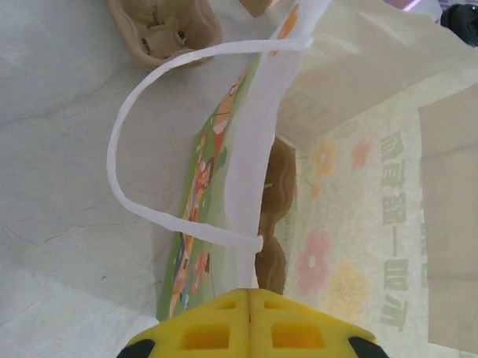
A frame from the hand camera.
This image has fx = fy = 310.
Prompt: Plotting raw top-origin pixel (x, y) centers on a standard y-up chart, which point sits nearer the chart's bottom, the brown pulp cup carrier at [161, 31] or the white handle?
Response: the brown pulp cup carrier

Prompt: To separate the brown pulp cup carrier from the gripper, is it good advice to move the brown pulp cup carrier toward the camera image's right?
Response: no

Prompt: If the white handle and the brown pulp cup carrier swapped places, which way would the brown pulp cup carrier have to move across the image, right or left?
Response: right

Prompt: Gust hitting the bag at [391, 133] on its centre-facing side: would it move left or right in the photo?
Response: right

